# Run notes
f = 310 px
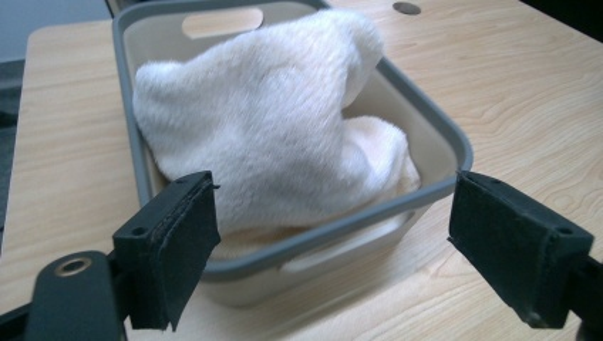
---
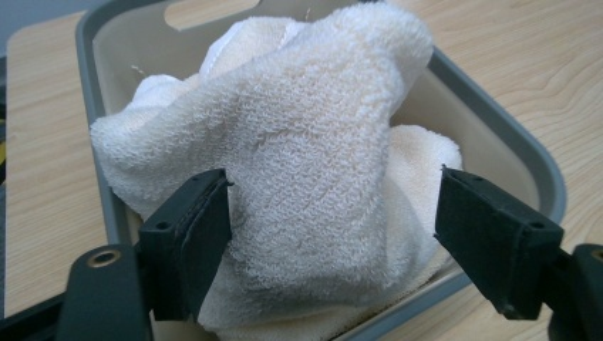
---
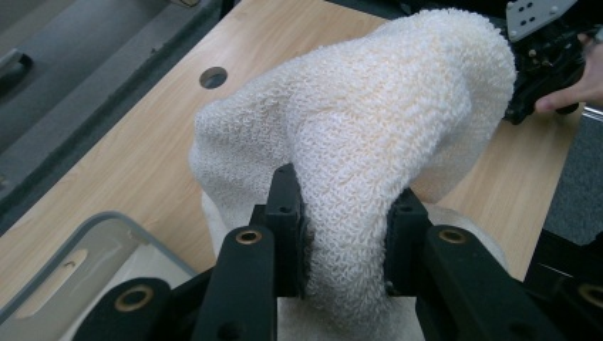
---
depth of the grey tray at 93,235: 33.7 cm
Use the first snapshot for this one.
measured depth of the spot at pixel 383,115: 25.3 cm
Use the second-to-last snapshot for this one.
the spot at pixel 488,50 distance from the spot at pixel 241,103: 32.0 cm
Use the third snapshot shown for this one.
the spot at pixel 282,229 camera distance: 7.6 cm
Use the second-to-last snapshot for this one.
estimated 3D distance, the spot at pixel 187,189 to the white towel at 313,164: 3.3 cm
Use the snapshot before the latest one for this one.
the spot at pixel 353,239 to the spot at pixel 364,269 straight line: 1.0 cm
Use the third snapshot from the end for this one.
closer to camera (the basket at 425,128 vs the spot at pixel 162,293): The spot at pixel 162,293
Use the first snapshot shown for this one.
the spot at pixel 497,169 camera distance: 30.6 cm
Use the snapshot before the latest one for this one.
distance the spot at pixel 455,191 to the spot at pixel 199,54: 25.5 cm
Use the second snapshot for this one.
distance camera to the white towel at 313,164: 8.4 cm
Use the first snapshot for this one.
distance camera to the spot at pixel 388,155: 19.8 cm
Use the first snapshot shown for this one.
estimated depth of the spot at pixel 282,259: 14.3 cm
